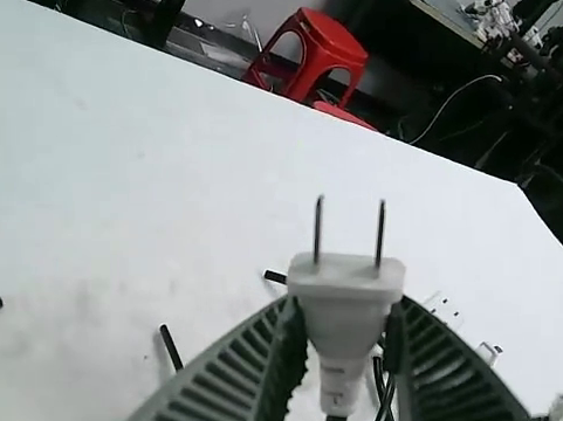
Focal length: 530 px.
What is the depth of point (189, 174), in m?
0.328
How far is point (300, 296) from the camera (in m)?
0.116
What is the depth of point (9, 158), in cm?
26.0
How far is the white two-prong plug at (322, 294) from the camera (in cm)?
11.4
